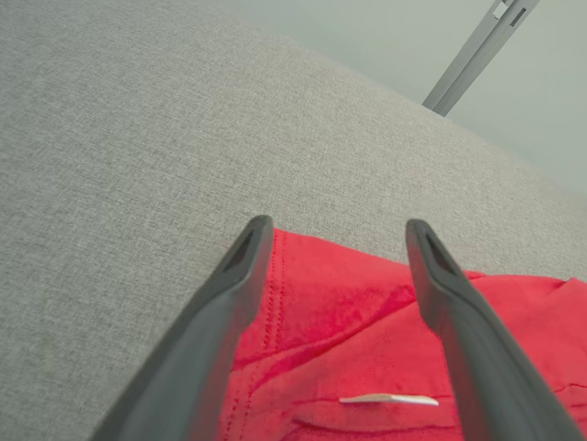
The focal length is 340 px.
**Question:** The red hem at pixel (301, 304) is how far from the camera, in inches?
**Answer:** 6.5 inches

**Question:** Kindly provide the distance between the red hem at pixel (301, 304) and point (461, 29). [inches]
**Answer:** 24.5 inches

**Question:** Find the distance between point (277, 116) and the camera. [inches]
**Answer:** 9.6 inches

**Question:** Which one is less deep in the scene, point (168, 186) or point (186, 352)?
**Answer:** point (186, 352)

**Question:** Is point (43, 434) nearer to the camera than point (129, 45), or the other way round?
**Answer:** point (43, 434)

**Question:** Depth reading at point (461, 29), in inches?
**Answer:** 22.1 inches

